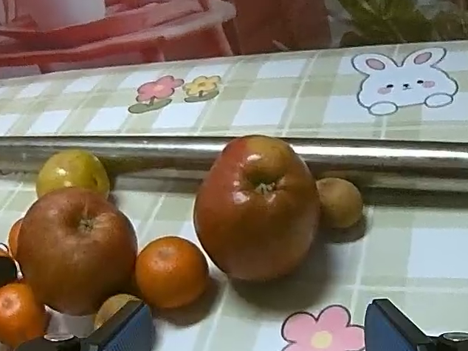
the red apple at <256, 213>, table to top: 0.07 m
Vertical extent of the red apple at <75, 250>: 0.07 m
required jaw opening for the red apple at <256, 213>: 0.06 m
